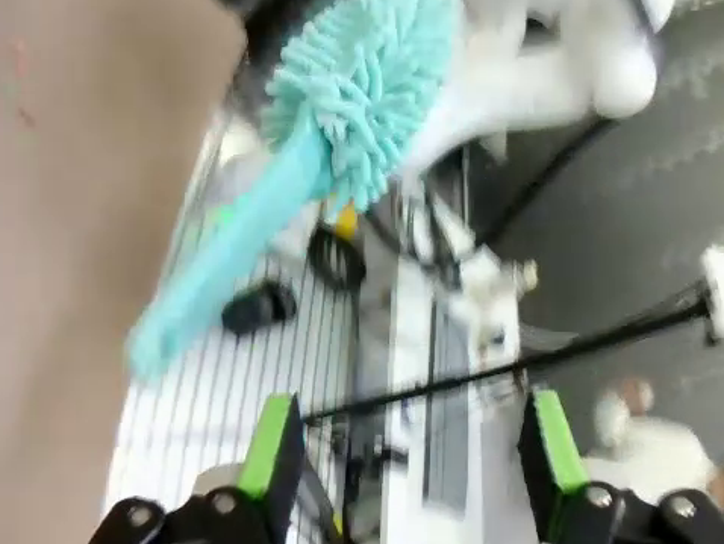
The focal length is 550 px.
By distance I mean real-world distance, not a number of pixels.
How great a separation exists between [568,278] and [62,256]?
8.859ft

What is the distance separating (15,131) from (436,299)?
0.916 meters

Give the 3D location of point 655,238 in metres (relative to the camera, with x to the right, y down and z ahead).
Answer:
(1.511, -0.167, 2.561)

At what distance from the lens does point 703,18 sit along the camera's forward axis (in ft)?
9.066

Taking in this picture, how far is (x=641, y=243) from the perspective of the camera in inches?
102.75

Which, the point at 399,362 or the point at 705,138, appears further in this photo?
the point at 705,138

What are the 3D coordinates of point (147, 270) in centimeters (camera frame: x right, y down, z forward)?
(-25.8, -0.1, 62.9)

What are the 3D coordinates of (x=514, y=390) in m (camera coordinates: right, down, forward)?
(0.349, 0.273, 1.213)

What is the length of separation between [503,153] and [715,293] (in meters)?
3.154

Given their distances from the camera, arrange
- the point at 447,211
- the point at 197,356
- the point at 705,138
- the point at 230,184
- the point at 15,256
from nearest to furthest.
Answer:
the point at 15,256, the point at 197,356, the point at 230,184, the point at 447,211, the point at 705,138

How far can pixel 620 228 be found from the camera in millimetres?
2726

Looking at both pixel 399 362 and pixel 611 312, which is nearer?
pixel 399 362

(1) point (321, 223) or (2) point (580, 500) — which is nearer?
(2) point (580, 500)

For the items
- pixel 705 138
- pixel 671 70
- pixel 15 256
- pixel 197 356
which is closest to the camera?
pixel 15 256

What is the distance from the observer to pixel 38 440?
18.06 inches

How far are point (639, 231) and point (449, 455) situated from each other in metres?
2.106

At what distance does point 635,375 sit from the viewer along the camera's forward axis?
2368 mm

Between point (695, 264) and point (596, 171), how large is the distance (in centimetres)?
85.7

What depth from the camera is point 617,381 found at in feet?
7.933

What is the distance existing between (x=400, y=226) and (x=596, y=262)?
1.931 meters

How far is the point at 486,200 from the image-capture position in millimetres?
3365

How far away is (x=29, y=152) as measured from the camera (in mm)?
534

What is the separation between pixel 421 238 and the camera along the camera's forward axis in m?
1.256
